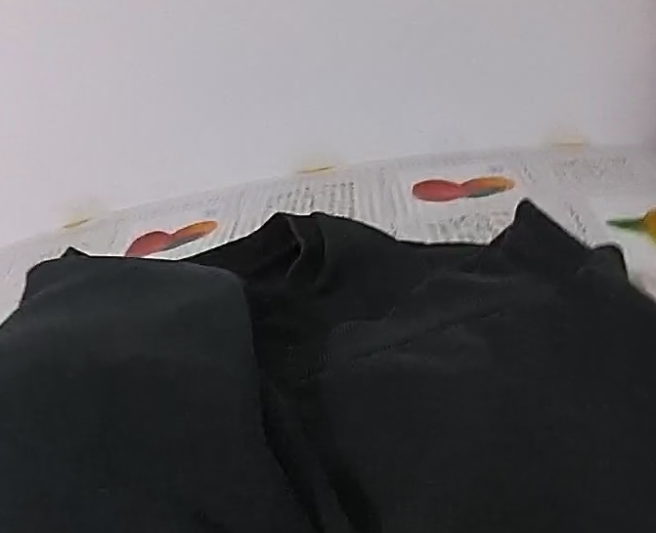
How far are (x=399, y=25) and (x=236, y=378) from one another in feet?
1.470

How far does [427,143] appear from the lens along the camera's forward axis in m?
0.597

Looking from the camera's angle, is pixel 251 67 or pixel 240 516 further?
pixel 251 67

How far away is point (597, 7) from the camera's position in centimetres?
53.1

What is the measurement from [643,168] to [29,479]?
54.0 centimetres

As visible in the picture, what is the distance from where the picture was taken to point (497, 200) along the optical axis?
474 mm

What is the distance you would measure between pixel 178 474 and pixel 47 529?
0.048 metres

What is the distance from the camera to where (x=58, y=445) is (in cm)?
18.6

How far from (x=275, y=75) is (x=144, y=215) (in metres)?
0.189

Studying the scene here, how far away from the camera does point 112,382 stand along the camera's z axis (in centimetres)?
20.6

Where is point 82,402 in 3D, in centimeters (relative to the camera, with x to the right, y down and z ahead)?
(-8.7, 4.4, 19.8)

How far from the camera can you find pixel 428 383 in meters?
0.218

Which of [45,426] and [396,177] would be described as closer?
[45,426]

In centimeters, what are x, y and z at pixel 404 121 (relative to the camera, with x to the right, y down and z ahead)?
(7.3, -14.6, 58.9)

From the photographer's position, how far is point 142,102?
58.0 cm

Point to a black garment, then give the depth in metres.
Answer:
(528, 465), 0.183 metres

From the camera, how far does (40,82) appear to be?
565 mm
